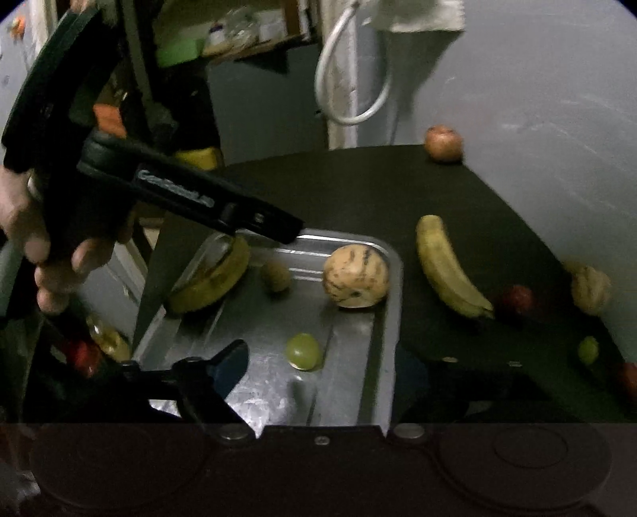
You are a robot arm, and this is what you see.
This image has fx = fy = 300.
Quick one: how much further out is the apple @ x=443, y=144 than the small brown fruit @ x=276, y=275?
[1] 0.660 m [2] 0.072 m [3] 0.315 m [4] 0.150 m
4
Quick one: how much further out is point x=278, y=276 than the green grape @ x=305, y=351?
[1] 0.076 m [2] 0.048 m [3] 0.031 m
2
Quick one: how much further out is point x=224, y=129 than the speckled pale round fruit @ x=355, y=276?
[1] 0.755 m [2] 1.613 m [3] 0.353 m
1
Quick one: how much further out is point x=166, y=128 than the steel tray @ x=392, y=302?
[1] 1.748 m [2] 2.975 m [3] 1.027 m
3
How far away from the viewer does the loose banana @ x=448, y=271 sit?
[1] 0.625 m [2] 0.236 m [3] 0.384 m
2
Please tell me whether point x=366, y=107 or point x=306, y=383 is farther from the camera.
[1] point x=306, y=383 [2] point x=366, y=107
2
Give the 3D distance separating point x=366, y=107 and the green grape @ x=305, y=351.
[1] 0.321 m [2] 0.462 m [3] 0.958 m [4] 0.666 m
4
